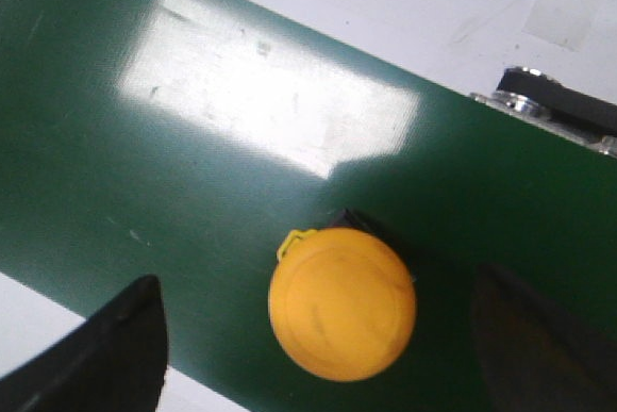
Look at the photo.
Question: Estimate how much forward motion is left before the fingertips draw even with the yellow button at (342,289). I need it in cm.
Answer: about 1.4 cm

